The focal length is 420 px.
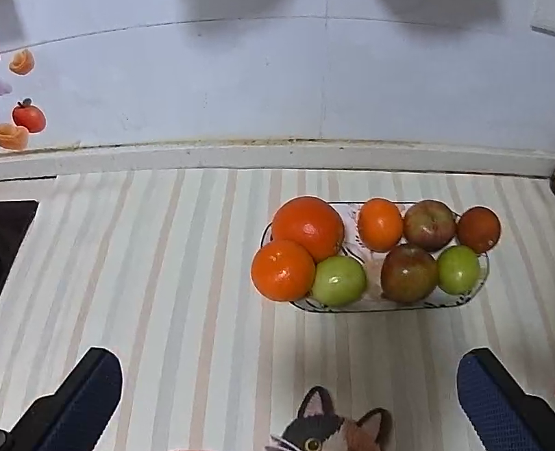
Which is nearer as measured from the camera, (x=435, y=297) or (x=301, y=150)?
(x=435, y=297)

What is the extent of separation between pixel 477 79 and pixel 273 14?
11.00 inches

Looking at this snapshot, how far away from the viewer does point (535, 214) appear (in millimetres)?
547

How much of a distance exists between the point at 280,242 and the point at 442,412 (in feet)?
0.800

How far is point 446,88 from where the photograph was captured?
19.93 inches

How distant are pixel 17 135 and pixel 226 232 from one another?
390mm

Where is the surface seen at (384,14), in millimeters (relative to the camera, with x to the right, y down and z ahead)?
(124, -247, 435)

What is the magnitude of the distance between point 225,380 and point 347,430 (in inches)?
5.25

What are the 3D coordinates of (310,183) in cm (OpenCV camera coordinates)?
(4.6, -6.0, 59.2)

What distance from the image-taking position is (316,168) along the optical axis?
2.001 feet

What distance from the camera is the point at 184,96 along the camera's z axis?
533mm

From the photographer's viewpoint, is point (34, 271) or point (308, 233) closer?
point (308, 233)

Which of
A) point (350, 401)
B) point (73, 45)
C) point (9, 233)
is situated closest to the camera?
point (350, 401)

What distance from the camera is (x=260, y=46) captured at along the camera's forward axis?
1.565 ft

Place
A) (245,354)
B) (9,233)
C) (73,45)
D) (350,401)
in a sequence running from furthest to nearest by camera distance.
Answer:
(9,233), (73,45), (245,354), (350,401)

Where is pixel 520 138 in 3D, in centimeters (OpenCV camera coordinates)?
(37.2, -13.4, 55.9)

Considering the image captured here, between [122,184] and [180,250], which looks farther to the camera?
[122,184]

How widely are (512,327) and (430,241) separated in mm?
148

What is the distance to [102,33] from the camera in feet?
1.493

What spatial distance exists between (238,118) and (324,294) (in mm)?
276

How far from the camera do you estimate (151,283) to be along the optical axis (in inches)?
19.21

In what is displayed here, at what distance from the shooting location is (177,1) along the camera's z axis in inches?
16.85

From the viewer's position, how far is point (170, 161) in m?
0.605
